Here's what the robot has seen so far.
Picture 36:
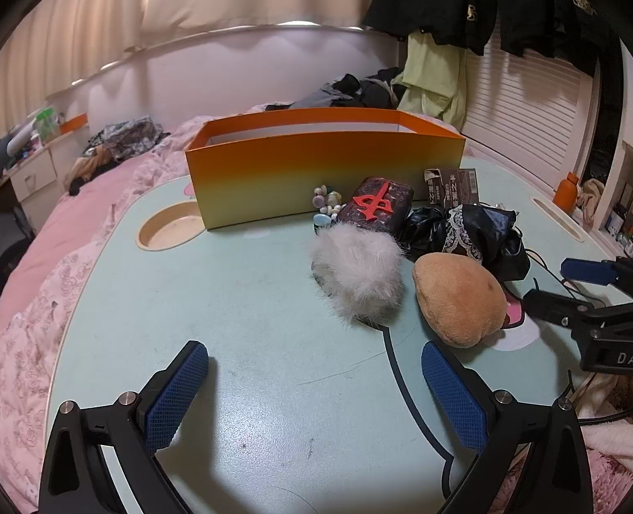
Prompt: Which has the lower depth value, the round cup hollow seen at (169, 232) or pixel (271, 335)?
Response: Pretty sure it's pixel (271, 335).

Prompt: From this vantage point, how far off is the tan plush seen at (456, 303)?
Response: Close to 0.108 m.

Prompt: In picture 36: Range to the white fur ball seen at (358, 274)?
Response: The camera is 0.122 m from the white fur ball seen at (358, 274).

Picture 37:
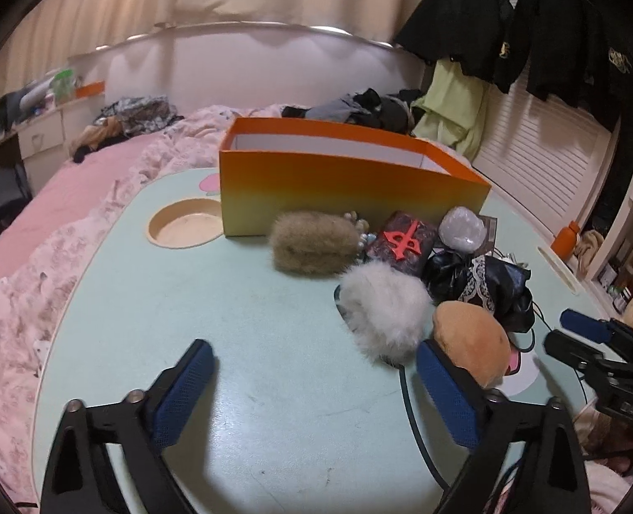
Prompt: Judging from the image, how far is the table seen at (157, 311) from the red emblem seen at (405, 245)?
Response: That's roughly 0.161 m.

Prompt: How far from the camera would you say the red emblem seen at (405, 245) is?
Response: It's 0.156 m away.

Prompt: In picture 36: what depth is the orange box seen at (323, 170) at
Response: Somewhere near 0.188 m.

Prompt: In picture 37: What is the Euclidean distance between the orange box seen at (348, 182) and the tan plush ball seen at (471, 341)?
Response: They're about 0.130 m apart.

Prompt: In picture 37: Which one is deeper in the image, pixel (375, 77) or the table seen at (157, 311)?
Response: I think pixel (375, 77).

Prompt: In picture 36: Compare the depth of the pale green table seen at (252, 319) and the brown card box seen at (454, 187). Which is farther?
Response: The brown card box is farther.

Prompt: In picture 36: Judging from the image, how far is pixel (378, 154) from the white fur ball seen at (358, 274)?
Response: About 0.117 m.

